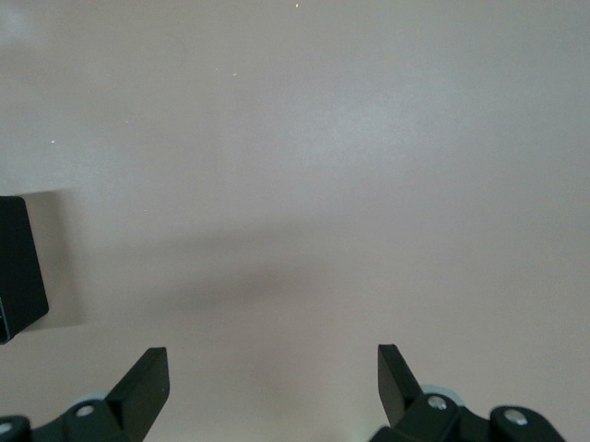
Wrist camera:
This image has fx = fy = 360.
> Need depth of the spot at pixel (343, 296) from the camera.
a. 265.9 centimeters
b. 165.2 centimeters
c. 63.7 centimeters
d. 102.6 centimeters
c
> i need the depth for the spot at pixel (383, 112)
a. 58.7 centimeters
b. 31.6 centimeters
a
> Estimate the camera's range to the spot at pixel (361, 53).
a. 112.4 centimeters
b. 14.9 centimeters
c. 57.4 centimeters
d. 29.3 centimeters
c
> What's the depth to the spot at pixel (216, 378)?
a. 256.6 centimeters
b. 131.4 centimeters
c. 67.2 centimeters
c
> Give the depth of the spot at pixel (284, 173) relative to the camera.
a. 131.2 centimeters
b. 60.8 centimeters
b
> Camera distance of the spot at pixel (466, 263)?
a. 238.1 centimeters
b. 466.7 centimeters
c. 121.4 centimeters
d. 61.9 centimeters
d
